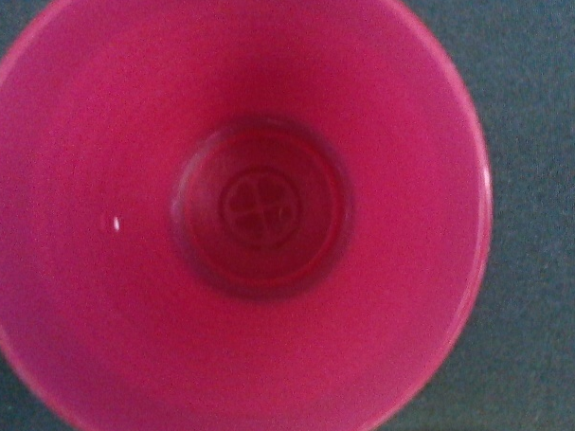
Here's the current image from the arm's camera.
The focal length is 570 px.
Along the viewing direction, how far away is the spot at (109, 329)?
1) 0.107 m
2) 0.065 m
1) 0.107 m
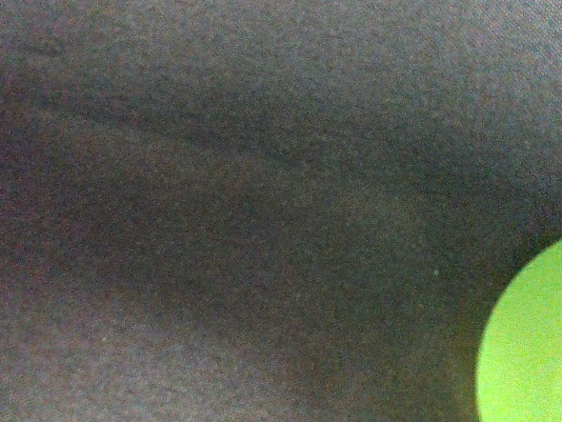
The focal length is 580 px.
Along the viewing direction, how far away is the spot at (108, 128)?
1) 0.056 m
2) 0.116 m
2) 0.116 m
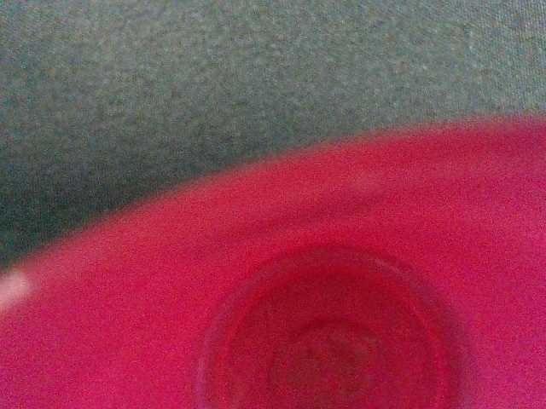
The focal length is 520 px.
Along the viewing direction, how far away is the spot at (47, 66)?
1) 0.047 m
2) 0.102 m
2) 0.102 m
